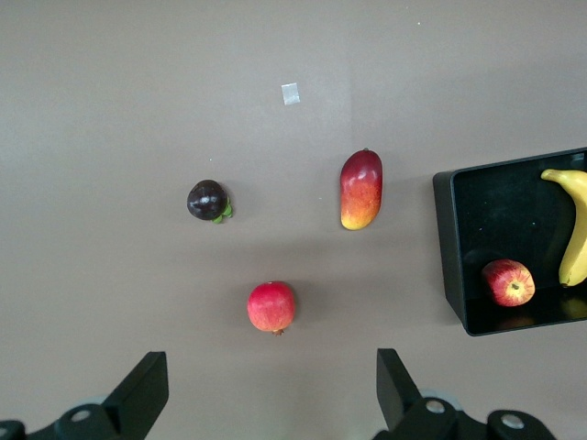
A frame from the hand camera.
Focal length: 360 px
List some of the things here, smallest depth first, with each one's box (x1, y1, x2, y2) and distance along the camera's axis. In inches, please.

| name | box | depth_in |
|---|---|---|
| red apple | [482, 258, 536, 307] | 20.7 |
| red pomegranate | [248, 281, 295, 336] | 21.4 |
| white tape piece | [282, 82, 300, 105] | 21.5 |
| black plastic tray | [433, 148, 587, 336] | 22.4 |

